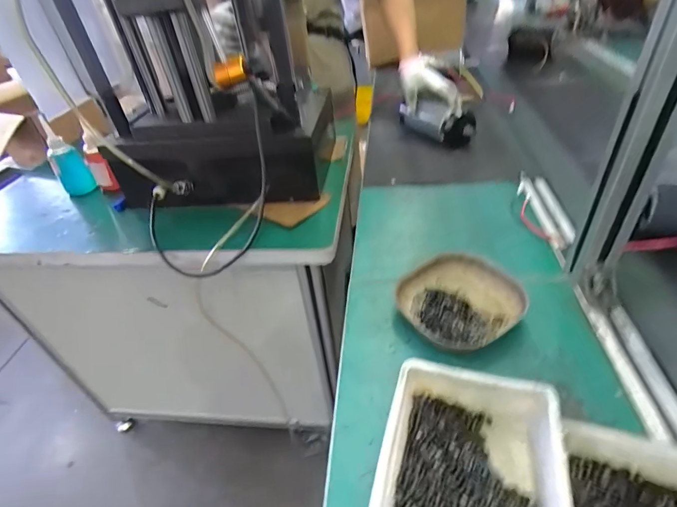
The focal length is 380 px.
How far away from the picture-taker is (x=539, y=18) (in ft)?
5.67

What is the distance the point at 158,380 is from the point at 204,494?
0.37m

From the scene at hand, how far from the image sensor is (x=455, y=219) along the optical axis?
25.18 inches

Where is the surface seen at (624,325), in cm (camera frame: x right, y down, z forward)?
(33.7, 8.5, 45.2)

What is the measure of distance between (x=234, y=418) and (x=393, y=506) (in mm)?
838

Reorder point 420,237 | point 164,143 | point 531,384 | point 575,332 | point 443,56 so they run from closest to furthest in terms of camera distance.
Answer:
point 531,384 < point 575,332 < point 420,237 < point 164,143 < point 443,56

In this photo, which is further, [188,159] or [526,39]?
[526,39]

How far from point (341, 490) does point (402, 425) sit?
0.08 meters

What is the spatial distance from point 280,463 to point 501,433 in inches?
33.48

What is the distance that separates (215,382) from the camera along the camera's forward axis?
95.0 centimetres

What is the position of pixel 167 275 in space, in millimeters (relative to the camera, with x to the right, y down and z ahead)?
(-318, 41, 713)

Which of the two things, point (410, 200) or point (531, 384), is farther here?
point (410, 200)

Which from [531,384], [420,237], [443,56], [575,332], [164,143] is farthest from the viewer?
[443,56]

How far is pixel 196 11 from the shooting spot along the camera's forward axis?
531 mm

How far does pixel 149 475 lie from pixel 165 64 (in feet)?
3.61

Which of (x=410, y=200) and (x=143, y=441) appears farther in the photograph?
(x=143, y=441)

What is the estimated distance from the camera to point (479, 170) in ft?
2.89

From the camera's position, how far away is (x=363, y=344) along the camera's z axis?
0.48 m

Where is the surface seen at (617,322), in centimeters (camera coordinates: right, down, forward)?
(33.2, 8.2, 45.6)

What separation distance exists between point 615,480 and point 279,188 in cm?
60.2

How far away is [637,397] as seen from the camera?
389 mm

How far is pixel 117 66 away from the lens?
2.391 feet

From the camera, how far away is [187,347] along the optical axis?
87.8 centimetres
